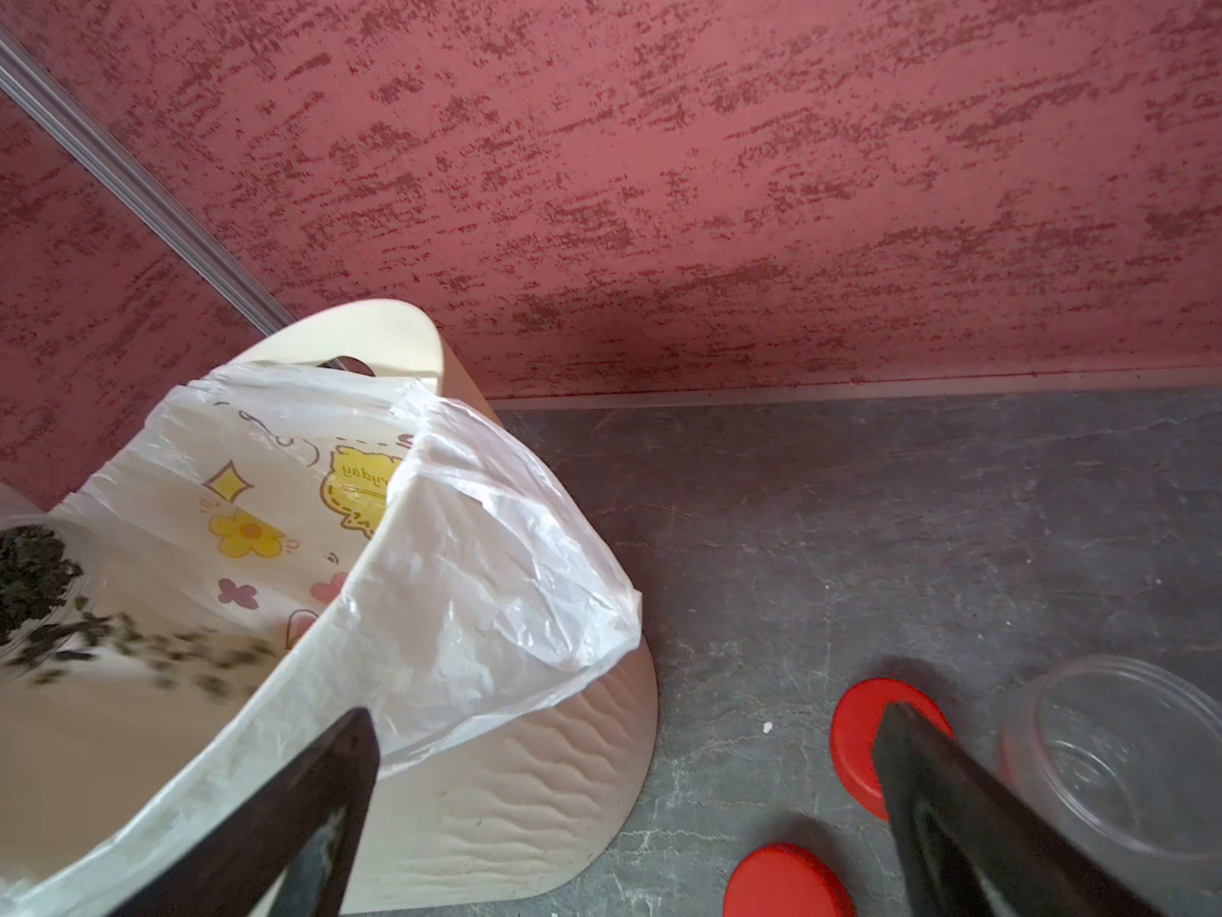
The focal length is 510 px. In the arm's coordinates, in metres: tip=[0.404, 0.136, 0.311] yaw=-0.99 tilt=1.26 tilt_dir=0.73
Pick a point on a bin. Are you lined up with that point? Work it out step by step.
Bin: pixel (531, 795)
Where the gripper would land if lowered straight down: (826, 897)
Gap right in the picture ≈ -0.114 m
Gap up in the picture ≈ 0.030 m
Picture right, in the arm's axes = (cos(yaw), sin(yaw)) = (cos(-0.99), sin(-0.99)) = (0.549, -0.836)
Picture up, in the arm's axes = (-sin(yaw), cos(yaw)) = (0.836, 0.549)
Move = gap right * picture right + gap up * picture up = -0.114 * (0.549, -0.836) + 0.030 * (0.836, 0.549) = (-0.038, 0.112) m
Target = tip + move = (0.404, 0.136) + (-0.038, 0.112) = (0.366, 0.248) m
Distance to move = sqrt((-0.038)^2 + 0.112^2) = 0.118 m
Lined up (within 0.02 m)? 0.118 >= 0.02, so no
